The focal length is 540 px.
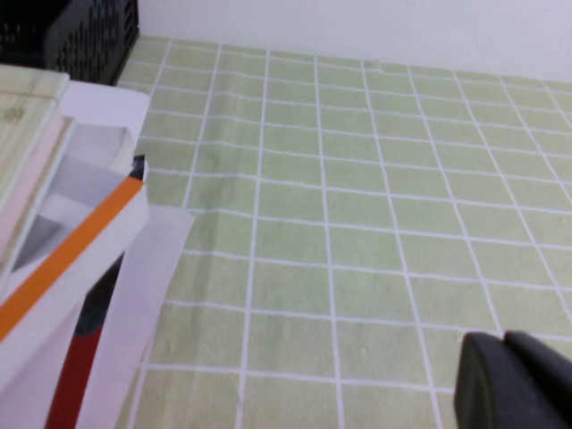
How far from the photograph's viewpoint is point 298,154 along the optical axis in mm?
443

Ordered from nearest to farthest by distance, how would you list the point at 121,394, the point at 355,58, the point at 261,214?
1. the point at 121,394
2. the point at 261,214
3. the point at 355,58

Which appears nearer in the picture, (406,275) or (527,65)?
(406,275)

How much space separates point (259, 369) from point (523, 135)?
36.3 cm

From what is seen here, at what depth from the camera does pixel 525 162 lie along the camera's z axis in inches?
18.94

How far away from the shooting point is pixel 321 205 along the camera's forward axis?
1.317 ft

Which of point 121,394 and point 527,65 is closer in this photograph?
point 121,394

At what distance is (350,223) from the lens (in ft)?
1.282

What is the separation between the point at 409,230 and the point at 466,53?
0.919 ft

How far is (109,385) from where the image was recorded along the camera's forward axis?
27.2 centimetres

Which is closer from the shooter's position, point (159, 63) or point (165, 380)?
point (165, 380)

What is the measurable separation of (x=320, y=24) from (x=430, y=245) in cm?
27.8

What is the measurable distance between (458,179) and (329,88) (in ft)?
0.520

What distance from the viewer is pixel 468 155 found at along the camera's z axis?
0.476m

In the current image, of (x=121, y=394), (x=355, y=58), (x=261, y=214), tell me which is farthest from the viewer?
(x=355, y=58)

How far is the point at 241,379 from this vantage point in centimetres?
28.9

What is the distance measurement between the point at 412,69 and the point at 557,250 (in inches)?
10.38

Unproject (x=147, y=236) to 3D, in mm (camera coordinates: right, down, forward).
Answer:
(-85, 10, 348)

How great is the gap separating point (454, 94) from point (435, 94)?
2.1 cm

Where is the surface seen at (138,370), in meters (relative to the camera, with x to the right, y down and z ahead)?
(-0.073, 0.078, 0.282)

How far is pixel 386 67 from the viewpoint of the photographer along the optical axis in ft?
1.884

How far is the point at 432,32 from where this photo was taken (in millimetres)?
560

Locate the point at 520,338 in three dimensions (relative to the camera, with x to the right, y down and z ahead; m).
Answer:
(0.048, 0.024, 0.109)
